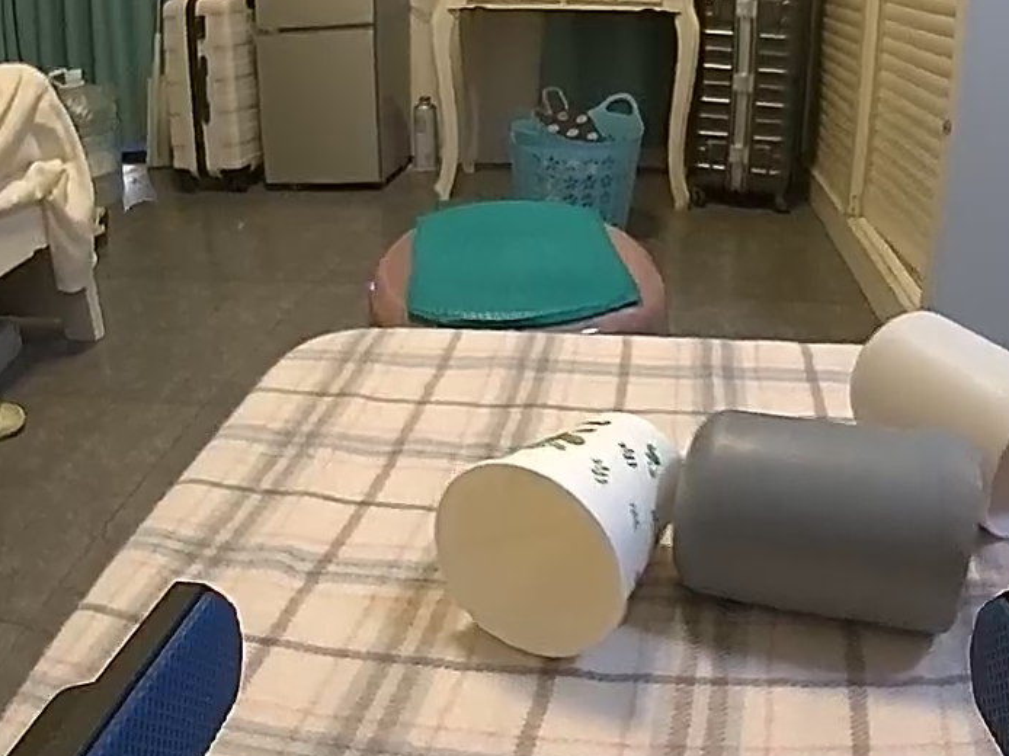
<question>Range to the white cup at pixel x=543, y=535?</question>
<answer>approx. 11 in</answer>
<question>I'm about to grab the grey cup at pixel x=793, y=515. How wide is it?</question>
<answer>approx. 3 in</answer>
